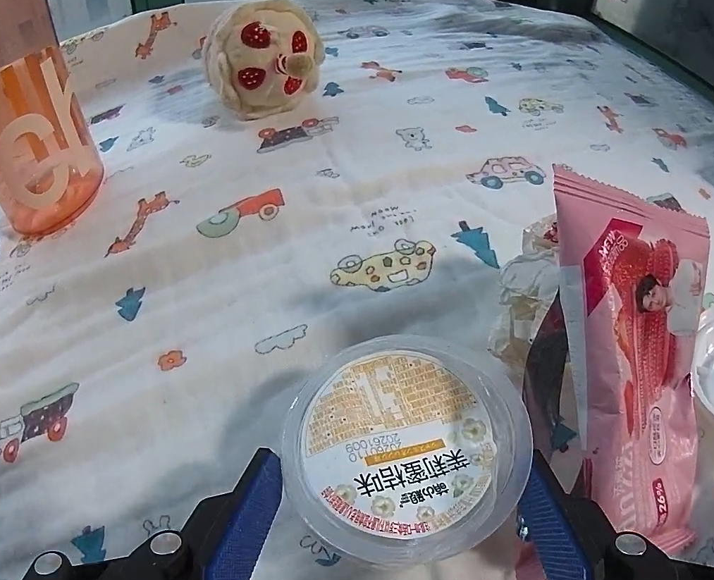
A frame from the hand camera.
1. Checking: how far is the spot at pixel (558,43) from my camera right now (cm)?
46.4
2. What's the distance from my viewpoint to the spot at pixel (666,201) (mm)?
244
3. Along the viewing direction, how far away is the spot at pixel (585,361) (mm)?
106
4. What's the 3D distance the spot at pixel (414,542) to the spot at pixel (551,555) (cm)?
3.5
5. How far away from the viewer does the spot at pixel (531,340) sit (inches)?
4.9
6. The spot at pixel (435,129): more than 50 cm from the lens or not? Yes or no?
No
